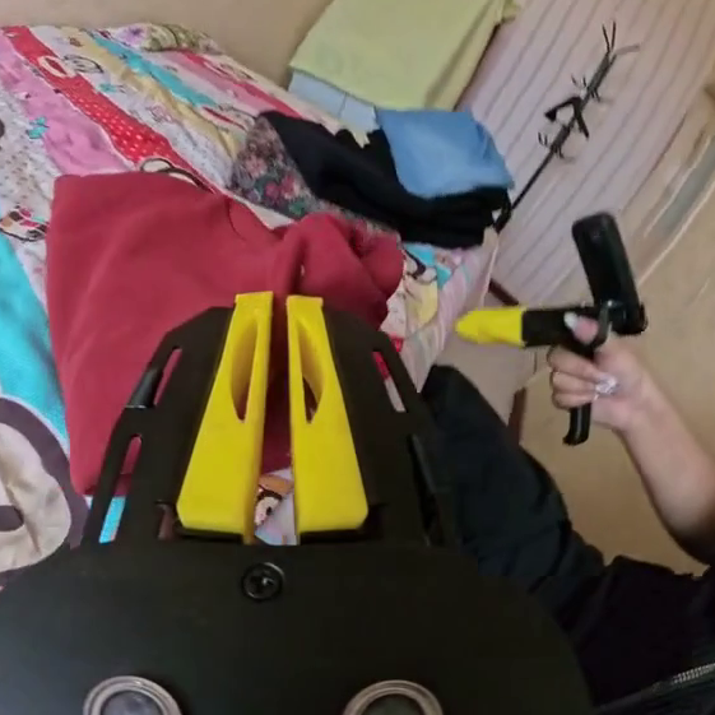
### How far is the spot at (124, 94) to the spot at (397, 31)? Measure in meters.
1.808 meters

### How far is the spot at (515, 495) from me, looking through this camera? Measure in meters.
0.434 meters

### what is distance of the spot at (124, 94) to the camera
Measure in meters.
0.569 meters

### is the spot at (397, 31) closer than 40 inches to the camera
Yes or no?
no

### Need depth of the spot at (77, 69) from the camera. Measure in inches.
21.6 inches

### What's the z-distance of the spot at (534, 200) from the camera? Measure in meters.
2.294 meters

